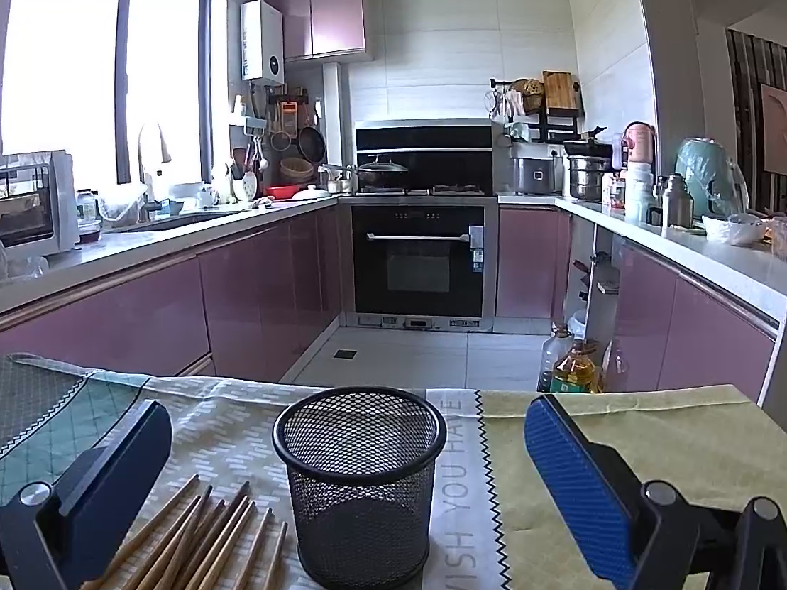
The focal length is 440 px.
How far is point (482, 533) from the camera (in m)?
0.238
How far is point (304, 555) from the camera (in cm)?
22.1
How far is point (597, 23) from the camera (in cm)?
178.1
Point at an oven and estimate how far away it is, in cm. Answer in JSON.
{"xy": [423, 254], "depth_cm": 241.3}
